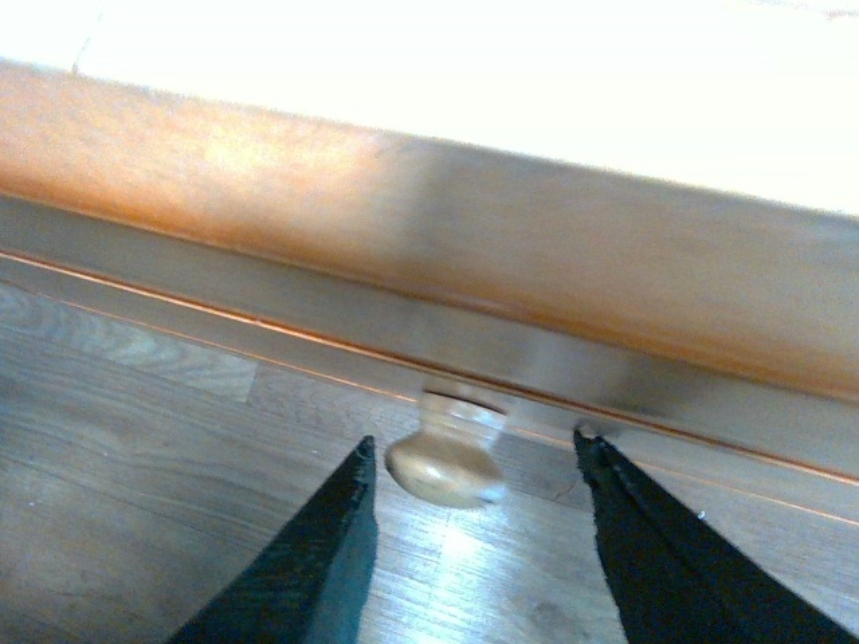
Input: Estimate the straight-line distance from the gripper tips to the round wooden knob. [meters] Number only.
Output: 0.006
